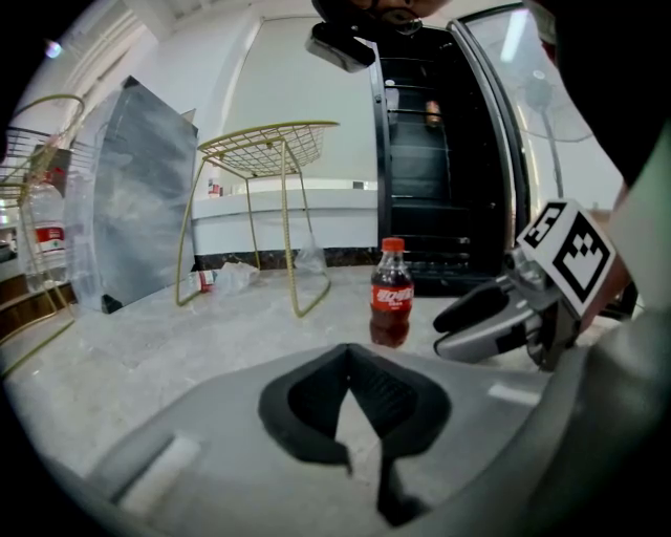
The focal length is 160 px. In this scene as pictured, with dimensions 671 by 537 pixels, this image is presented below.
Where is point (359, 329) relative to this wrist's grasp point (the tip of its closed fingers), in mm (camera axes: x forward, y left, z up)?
(157, -21, -59)

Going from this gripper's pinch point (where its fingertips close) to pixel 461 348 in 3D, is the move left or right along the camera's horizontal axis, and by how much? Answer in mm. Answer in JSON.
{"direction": "right", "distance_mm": 98}

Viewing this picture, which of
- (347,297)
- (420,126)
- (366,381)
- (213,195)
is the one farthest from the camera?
(213,195)

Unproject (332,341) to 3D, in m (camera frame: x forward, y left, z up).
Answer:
(0.237, 0.016, -0.120)

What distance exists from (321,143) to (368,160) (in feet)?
1.05

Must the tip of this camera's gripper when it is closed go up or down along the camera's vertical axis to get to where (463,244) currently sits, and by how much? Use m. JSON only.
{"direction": "up", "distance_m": 0.120}

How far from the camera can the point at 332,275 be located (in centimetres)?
64.1

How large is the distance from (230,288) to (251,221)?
36.5cm

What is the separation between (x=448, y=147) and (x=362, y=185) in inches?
20.88

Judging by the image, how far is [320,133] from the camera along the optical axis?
82.7 centimetres

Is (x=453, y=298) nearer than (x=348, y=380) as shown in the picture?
No

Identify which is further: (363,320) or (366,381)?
(363,320)

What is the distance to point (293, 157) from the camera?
0.43 m

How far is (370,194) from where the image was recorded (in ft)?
2.39

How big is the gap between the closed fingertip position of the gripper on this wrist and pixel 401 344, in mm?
145

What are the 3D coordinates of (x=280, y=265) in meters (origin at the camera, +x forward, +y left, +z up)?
(0.753, 0.308, 0.000)

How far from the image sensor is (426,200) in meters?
0.47

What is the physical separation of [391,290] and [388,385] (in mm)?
139

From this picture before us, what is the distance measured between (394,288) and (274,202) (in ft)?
2.31

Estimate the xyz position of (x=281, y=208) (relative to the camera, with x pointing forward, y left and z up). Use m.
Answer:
(0.690, 0.286, 0.271)

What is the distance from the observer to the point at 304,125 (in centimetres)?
32.3

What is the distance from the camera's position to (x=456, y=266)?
447mm

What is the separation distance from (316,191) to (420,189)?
1.507ft

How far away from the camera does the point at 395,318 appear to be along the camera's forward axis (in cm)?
19.8

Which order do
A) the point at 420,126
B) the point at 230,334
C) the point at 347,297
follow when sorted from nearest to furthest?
the point at 230,334, the point at 347,297, the point at 420,126

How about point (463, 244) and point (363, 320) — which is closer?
point (363, 320)

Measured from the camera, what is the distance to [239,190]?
83.6cm
